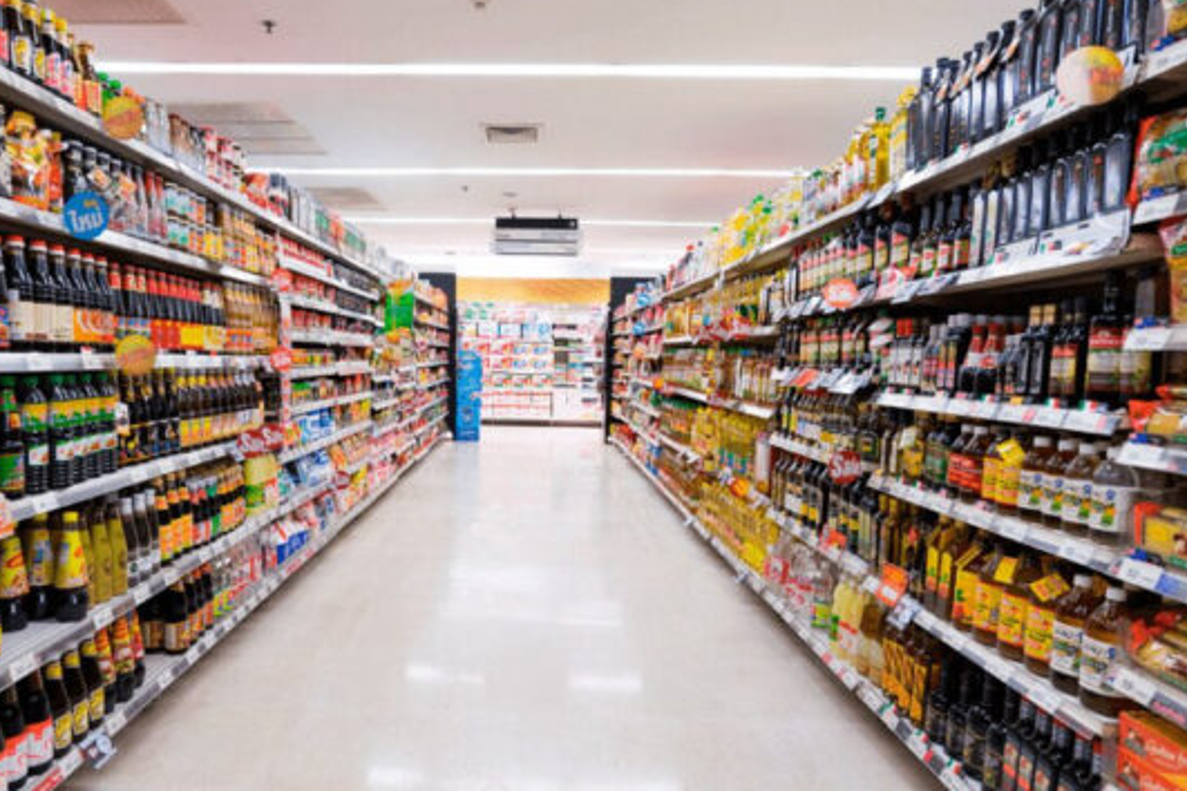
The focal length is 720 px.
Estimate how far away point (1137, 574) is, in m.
1.597
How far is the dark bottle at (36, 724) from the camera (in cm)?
209.6
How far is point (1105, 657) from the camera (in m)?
1.749
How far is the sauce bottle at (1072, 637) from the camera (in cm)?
186.0
